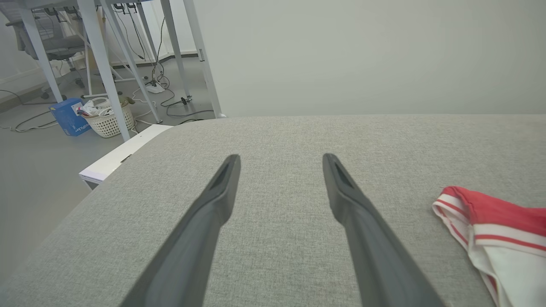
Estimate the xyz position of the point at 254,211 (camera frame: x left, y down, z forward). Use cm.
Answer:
(2.1, 7.2, 22.9)

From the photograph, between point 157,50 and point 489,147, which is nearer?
point 489,147

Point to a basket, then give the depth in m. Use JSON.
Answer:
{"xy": [106, 119], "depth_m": 1.171}

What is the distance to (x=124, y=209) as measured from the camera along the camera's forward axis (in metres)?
0.258

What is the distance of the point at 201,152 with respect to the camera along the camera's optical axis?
0.340 metres

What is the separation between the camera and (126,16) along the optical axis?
2.156 meters

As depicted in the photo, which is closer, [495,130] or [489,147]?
[489,147]

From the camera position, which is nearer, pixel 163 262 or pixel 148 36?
pixel 163 262

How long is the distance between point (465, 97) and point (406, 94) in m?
0.150

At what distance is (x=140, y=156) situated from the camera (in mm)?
369

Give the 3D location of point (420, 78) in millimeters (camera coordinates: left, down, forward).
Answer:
(-387, -178, 537)

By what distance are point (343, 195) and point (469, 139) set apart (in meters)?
0.336

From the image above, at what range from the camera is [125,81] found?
2.283m

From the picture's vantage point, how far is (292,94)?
63.9cm

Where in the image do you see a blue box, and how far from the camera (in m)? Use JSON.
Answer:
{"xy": [68, 114], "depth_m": 1.253}

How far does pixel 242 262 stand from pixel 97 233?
182 millimetres

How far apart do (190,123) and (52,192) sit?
97.9cm

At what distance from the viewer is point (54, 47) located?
1790 millimetres

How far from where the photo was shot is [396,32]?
0.490m
